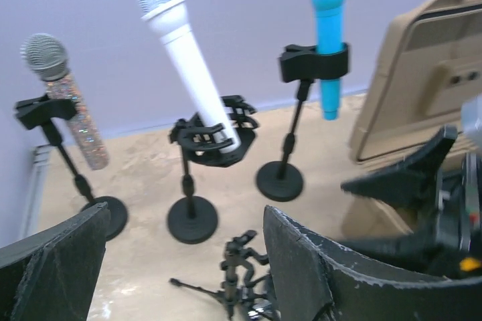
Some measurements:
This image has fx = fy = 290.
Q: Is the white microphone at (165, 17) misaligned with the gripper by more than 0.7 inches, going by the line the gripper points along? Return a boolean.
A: true
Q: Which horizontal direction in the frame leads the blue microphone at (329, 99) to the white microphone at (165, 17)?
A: left
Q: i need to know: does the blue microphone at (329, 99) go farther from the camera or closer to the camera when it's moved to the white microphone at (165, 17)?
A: closer
